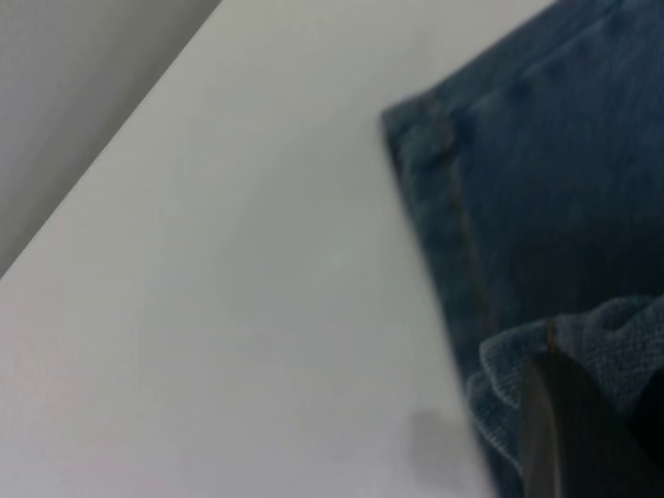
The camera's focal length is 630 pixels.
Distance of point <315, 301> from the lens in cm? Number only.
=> 22.9
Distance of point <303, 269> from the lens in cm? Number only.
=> 23.3
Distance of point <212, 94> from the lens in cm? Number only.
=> 26.8
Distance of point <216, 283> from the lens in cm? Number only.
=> 24.6
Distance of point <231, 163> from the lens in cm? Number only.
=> 25.6
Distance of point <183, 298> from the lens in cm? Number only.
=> 25.1
